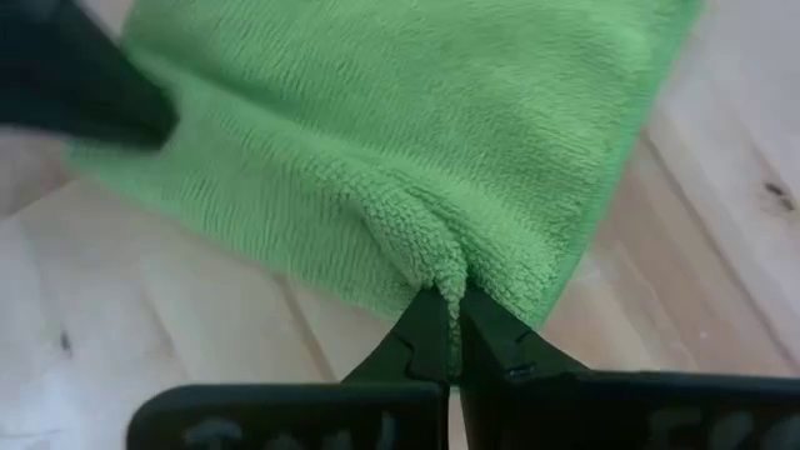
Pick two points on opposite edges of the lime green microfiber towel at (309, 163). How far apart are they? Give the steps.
Actual size: about 17.0 cm
Edge pixels: (74, 163), (623, 163)
Size in pixels = 623 - 74 = 549 px
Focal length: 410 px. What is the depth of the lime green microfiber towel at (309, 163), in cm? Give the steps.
Distance = focal length * actual size / size in pixels = 410 * 17.0 / 549 = 12.7 cm
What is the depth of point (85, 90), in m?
0.100
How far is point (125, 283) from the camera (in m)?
0.139
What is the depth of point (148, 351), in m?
0.136
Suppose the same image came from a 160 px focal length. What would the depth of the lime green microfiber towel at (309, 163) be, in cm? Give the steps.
Distance = focal length * actual size / size in pixels = 160 * 17.0 / 549 = 5.0 cm
